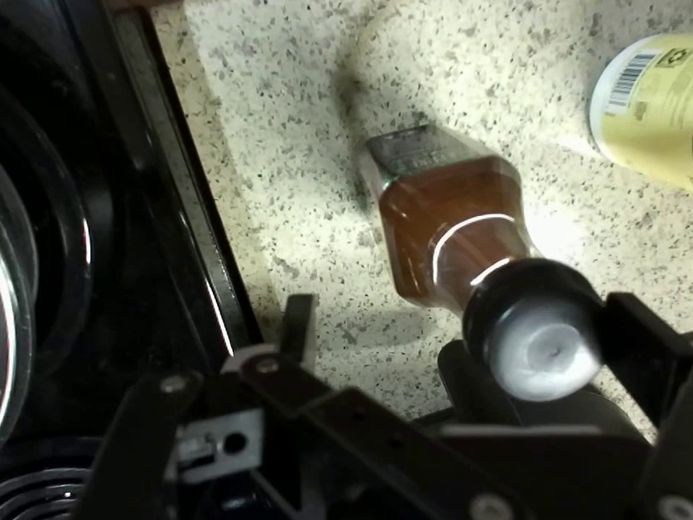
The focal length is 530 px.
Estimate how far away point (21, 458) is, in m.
0.322
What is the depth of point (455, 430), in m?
0.103
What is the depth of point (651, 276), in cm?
40.0
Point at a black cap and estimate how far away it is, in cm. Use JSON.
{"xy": [534, 308], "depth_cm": 15.0}
